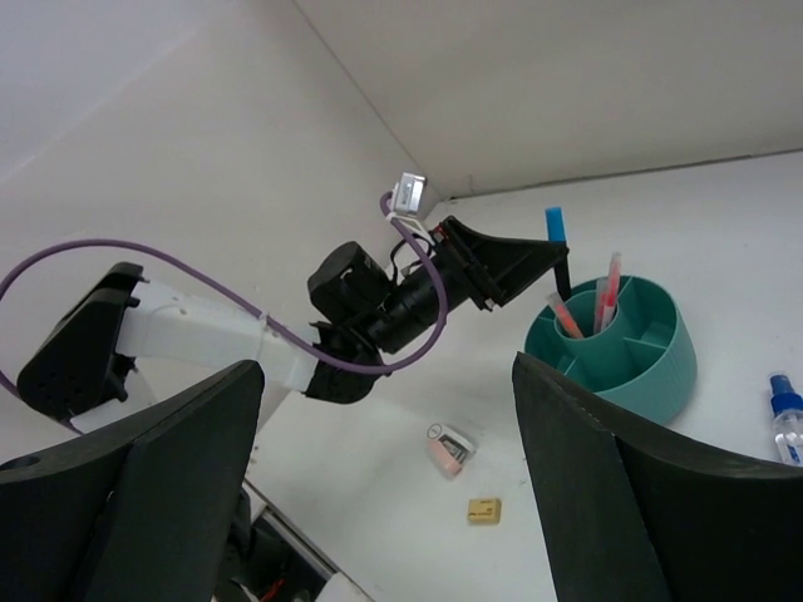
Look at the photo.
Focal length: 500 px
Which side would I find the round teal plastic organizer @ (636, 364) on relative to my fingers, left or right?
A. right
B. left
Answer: A
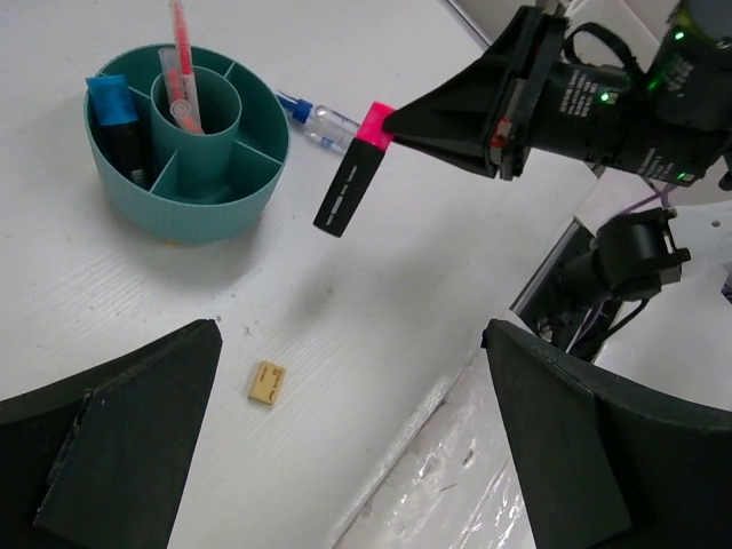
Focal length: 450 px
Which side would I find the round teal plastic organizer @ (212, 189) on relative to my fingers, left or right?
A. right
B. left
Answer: B
